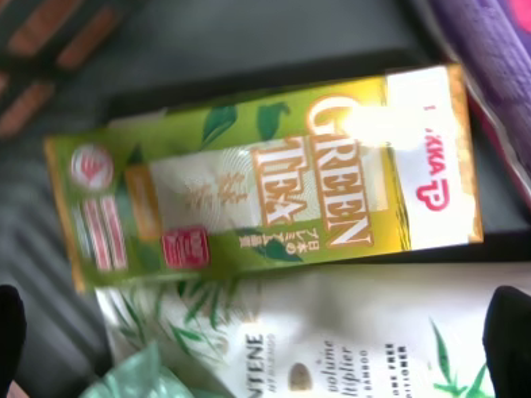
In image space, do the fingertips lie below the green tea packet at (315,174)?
Yes.
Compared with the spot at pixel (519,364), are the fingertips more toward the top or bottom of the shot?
The fingertips are nearer the top of the shot than the spot at pixel (519,364).
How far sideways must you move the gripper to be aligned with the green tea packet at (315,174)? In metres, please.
0.021 m to the right to line up with the green tea packet at (315,174).
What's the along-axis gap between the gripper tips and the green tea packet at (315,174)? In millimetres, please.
Around 46 mm to go.
